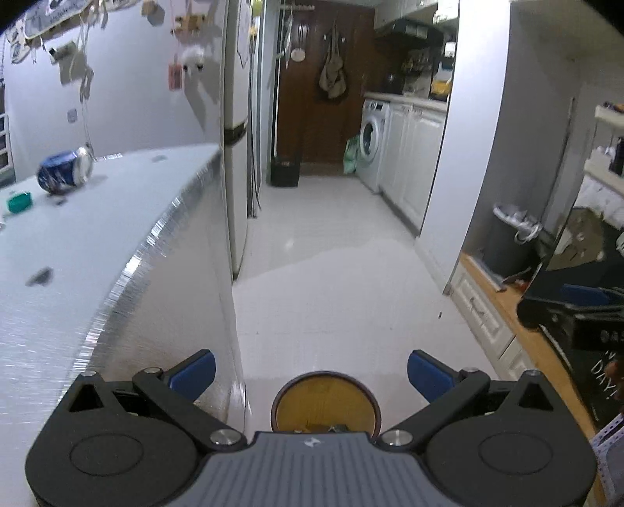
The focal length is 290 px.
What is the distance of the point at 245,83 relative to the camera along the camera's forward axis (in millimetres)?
1079

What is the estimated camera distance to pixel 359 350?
109.9 centimetres

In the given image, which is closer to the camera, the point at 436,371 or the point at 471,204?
the point at 436,371

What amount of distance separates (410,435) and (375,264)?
1.559m

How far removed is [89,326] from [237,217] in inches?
49.08

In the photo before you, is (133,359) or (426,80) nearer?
(133,359)

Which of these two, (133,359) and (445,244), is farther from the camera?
(445,244)

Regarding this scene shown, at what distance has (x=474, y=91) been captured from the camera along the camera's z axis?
963mm

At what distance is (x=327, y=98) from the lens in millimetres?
2576

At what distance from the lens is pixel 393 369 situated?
102.7 cm

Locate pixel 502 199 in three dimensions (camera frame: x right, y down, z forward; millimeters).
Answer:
(859, -384, 1068)

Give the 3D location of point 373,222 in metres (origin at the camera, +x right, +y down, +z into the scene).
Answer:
(0.438, -0.438, 2.007)

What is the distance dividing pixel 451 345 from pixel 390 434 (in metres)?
1.235

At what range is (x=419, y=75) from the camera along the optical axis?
218.4 centimetres

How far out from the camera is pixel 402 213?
6.648 feet

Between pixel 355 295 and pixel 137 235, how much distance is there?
1209 mm

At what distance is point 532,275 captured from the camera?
1.050 metres

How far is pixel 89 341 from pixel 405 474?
14.9 cm

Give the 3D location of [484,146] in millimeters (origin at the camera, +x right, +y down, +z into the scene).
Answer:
(742, -593, 990)

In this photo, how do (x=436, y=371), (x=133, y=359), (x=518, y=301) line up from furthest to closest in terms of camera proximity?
1. (x=518, y=301)
2. (x=133, y=359)
3. (x=436, y=371)

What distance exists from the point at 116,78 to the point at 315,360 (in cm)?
133.1

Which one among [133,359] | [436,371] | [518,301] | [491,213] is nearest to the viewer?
[436,371]

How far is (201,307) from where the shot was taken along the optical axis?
1.150ft
